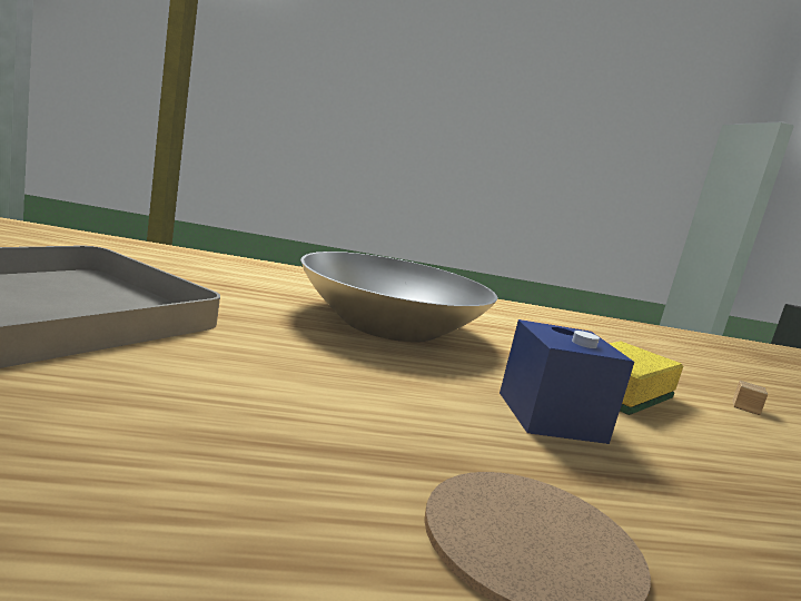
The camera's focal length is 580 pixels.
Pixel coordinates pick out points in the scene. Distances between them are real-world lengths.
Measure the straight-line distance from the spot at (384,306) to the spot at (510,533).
225 mm
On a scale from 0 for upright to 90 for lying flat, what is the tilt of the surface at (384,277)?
43°
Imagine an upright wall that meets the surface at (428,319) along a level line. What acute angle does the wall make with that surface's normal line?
49°
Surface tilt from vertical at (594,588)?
90°
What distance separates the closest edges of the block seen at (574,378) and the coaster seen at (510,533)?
64 mm
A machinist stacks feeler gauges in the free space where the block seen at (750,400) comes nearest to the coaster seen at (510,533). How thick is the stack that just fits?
287 mm
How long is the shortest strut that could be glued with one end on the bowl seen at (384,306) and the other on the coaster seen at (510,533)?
169 mm
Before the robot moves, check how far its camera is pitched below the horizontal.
13°
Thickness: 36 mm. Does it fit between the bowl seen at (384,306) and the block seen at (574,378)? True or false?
true
